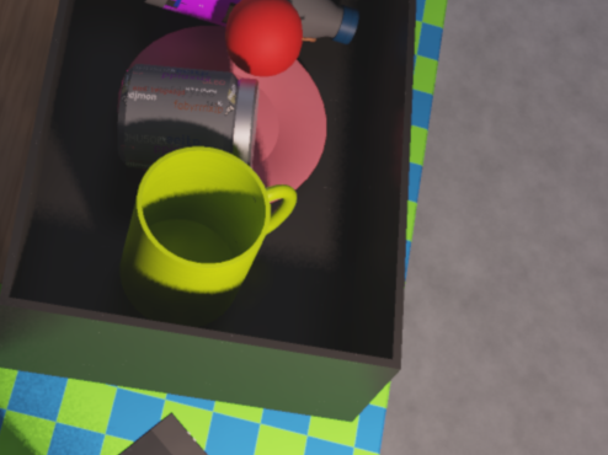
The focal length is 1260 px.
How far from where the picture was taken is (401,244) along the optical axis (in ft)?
2.81

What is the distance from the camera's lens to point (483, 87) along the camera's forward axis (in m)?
2.20

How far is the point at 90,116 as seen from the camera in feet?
3.21

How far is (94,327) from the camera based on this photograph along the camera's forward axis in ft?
2.61

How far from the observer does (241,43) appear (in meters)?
0.94

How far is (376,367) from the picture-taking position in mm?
818

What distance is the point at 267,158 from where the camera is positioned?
99.4cm

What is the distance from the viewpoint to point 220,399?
90.0 cm

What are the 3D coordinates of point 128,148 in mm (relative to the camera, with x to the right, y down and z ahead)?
(-126, -57, 899)

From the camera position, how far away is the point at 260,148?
3.269 feet
